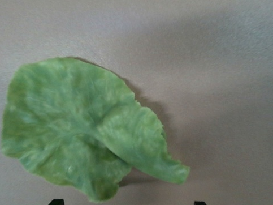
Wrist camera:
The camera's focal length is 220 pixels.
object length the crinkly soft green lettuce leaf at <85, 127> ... 14.8 centimetres.
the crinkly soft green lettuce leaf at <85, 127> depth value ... 16.8 centimetres.
